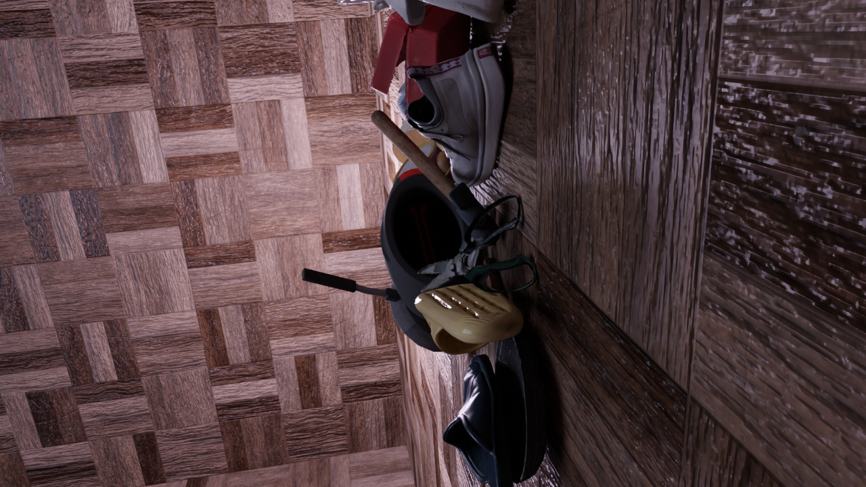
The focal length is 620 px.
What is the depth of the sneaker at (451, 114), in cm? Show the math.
Edge pixels: (470, 49), (469, 186)
Real size parallel to the image plane ≈ 19.5 cm
Apparent size = √((470 - 469)² + (186 - 49)²) = 137 px
Distance from the camera = focal length × real size / apparent size = 620 × 19.5 / 137 = 88.2 cm
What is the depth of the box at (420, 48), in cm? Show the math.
Edge pixels: (434, 6), (407, 104)
Real size parallel to the image plane ≈ 15.2 cm
Apparent size = √((434 - 407)² + (104 - 6)²) = 102 px
Distance from the camera = focal length × real size / apparent size = 620 × 15.2 / 102 = 92.4 cm
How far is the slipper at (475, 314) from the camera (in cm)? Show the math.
Edge pixels: (422, 316), (522, 316)
Real size parallel to the image plane ≈ 13.2 cm
Apparent size = 522 - 422 = 100 px
Distance from the camera = focal length × real size / apparent size = 620 × 13.2 / 100 = 81.8 cm
